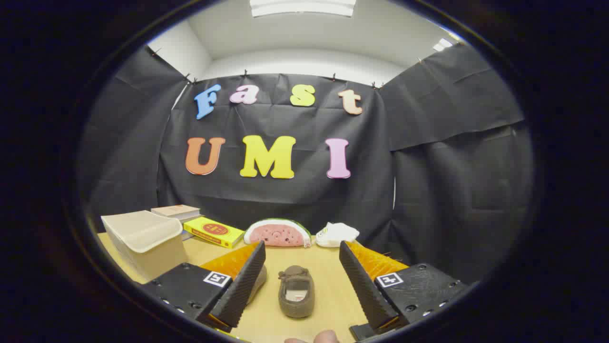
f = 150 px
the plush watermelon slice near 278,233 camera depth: 23.5 in
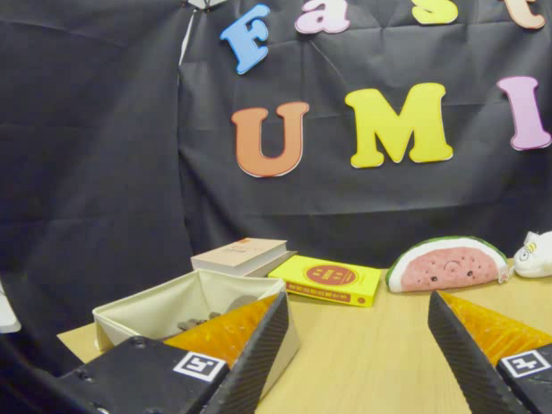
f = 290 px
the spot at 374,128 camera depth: 36.0 in
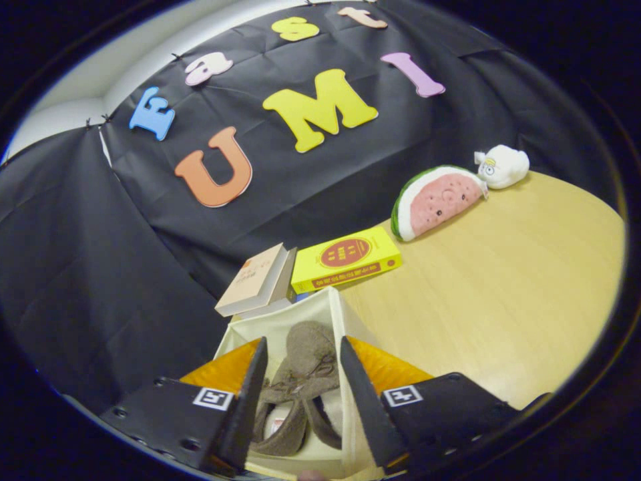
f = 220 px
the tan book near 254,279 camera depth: 21.8 in
